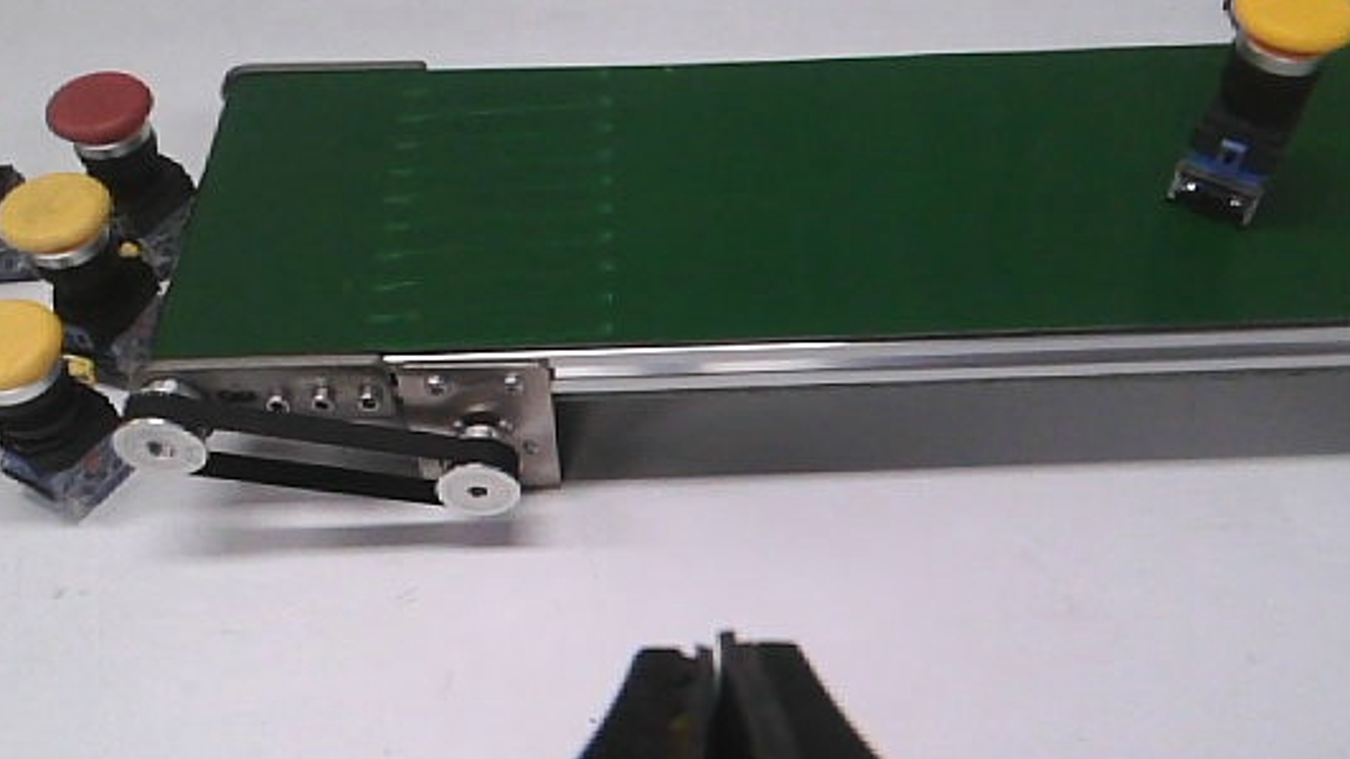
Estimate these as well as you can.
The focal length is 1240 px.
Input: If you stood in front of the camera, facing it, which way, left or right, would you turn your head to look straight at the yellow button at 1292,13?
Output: left
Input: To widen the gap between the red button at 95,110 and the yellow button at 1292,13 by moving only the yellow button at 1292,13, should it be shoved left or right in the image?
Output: right
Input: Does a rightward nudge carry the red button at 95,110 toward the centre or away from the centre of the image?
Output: toward the centre
